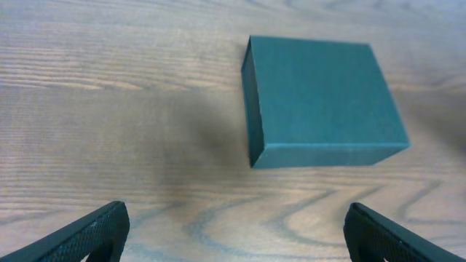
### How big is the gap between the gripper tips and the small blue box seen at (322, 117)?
9.6 inches

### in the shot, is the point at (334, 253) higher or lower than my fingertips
lower

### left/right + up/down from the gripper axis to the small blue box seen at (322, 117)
4.5 inches to the right; 1.8 inches down

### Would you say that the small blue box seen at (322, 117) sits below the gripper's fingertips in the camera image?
no

